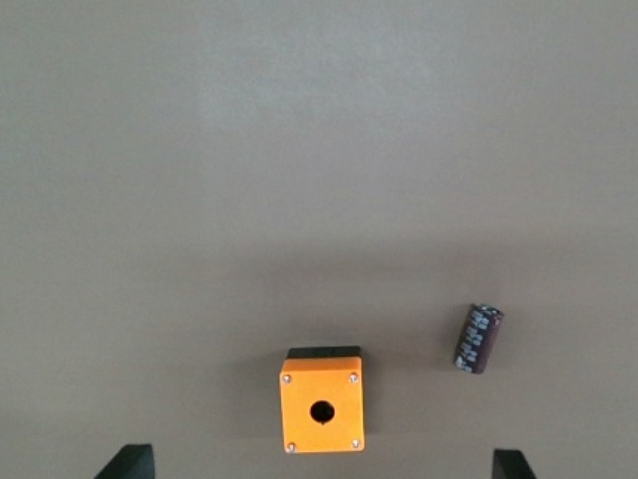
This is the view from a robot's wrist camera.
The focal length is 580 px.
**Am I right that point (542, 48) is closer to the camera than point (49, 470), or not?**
Yep.

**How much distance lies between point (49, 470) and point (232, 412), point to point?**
202mm.

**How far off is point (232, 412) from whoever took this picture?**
581mm.

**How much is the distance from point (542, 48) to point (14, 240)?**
521mm.

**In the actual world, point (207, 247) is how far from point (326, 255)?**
113mm.

